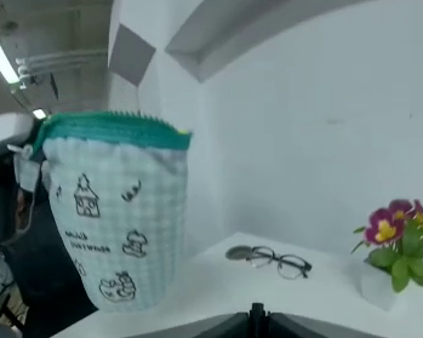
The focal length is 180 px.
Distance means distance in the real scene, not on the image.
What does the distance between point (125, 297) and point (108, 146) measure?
142mm

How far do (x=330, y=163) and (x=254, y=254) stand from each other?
0.996 feet

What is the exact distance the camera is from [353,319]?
0.132 meters

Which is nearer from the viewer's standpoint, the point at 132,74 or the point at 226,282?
the point at 226,282

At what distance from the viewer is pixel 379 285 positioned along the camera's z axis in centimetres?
13.3

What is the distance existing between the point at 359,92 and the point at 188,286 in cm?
55.1

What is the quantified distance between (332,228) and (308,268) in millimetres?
219

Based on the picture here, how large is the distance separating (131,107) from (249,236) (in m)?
1.543

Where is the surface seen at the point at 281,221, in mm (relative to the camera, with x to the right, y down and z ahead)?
(234, 171, 567)

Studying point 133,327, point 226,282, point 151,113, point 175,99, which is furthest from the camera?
point 151,113

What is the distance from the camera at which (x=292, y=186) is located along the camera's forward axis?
51.8 centimetres

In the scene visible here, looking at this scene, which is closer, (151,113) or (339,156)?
(339,156)

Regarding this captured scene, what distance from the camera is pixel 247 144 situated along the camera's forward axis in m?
0.665

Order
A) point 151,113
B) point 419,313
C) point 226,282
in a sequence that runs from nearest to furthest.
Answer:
point 419,313
point 226,282
point 151,113

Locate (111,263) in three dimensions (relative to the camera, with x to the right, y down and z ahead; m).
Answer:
(-0.093, 0.077, 0.146)

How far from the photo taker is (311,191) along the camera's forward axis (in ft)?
1.520

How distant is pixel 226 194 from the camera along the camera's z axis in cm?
83.2

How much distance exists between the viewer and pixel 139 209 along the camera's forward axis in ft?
0.450

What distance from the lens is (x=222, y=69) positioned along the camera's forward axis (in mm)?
730

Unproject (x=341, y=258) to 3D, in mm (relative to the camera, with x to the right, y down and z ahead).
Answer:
(246, 164, 262)

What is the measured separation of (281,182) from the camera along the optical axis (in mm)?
553

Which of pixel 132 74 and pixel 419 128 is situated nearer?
pixel 419 128

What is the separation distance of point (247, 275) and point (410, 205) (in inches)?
11.41
